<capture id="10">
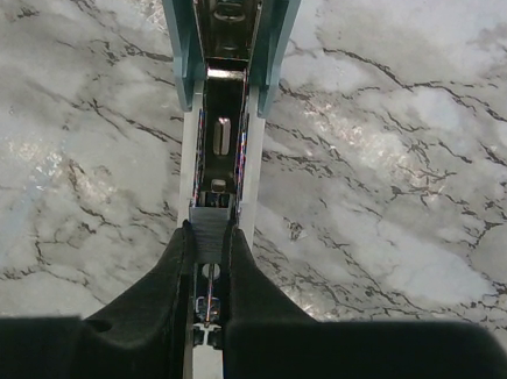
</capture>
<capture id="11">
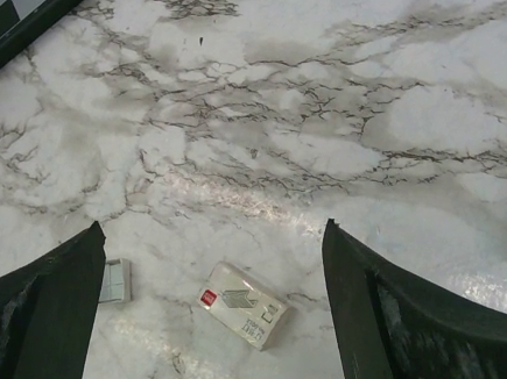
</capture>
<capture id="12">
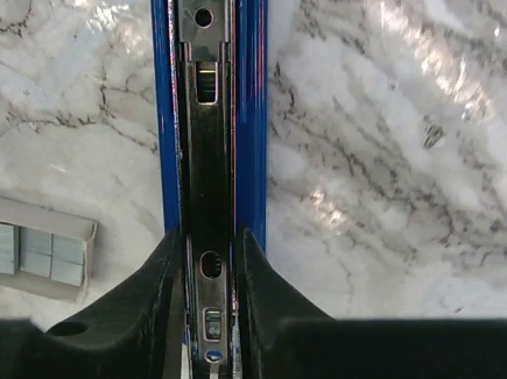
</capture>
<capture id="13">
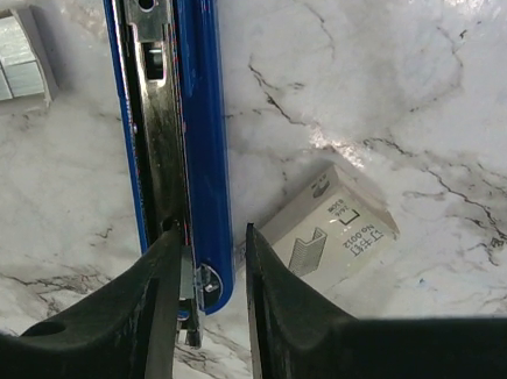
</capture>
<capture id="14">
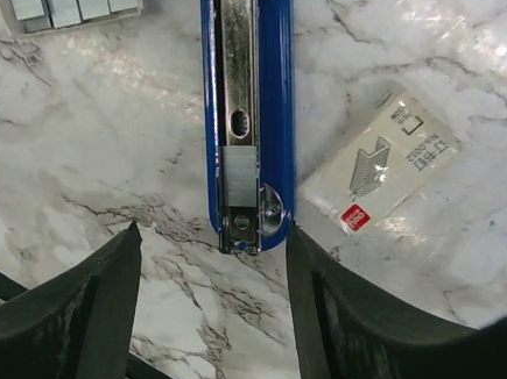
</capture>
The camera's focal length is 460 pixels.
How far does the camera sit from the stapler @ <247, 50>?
152 mm
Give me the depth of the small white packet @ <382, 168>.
170 mm
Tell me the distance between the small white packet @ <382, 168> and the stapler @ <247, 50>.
65 mm
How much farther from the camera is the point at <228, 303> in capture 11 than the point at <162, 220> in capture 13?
132 mm
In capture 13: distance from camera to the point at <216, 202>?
163 mm
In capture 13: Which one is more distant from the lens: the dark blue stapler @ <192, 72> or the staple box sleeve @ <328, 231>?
The staple box sleeve
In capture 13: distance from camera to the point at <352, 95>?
156 mm
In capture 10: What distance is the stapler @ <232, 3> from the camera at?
100 mm
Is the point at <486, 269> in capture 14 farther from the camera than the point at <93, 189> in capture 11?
No
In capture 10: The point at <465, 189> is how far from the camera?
187 mm
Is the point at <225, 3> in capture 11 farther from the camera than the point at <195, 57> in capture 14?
Yes
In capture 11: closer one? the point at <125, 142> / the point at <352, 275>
The point at <352, 275>
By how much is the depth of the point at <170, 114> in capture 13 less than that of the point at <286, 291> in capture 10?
55 mm
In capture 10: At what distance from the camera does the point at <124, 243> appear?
185 mm
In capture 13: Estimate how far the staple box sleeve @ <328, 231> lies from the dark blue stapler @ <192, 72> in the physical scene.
73 mm
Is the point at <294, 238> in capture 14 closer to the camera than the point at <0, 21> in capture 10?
Yes
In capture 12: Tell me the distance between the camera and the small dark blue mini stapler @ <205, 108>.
119 mm
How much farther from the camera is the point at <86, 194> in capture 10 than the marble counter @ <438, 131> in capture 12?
35 mm
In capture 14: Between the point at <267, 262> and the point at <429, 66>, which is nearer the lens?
The point at <429, 66>
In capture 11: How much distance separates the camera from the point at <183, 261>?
321 mm
